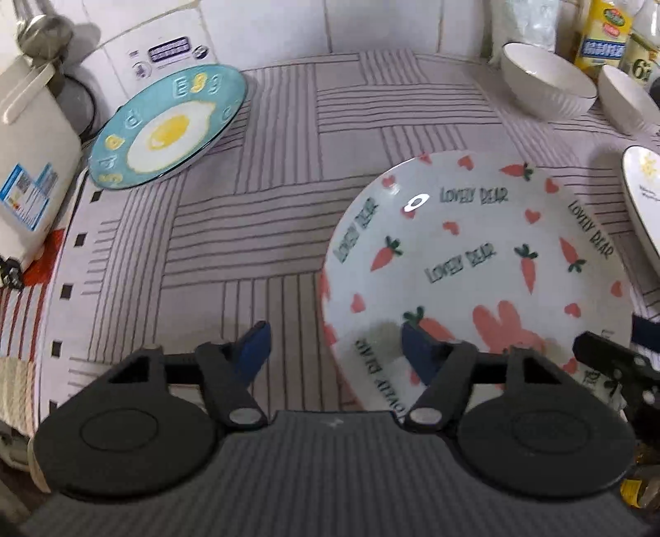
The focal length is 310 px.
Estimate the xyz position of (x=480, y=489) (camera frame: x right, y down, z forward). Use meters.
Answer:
(0.026, 0.040, 0.038)

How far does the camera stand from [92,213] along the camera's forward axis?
0.815 feet

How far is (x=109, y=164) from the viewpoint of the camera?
260 mm

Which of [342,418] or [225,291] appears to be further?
[225,291]

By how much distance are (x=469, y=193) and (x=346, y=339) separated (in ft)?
0.41

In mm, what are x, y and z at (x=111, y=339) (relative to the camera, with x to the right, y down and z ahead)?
(-167, 59, 184)

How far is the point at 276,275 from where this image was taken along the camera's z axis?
0.652 ft

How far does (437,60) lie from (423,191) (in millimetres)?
267

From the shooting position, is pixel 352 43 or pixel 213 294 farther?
pixel 352 43

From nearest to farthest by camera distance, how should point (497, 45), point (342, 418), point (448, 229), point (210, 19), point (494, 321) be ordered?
point (342, 418)
point (494, 321)
point (448, 229)
point (210, 19)
point (497, 45)

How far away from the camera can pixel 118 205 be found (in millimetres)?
247

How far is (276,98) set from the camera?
0.29 m

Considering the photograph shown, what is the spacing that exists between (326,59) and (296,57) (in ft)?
0.13

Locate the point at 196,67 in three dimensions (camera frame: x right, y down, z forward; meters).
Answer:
(-0.166, -0.238, 0.295)

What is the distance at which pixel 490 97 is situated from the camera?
0.914 ft

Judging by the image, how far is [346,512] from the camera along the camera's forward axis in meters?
0.04

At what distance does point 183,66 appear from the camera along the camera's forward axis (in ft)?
1.02

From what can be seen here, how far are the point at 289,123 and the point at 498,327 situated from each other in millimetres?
246

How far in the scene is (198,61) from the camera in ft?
1.02

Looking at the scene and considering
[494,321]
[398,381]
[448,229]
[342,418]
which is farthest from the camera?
[448,229]

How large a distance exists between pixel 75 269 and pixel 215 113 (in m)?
0.21

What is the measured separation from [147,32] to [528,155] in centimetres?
45.8

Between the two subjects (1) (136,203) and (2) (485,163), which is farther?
(1) (136,203)
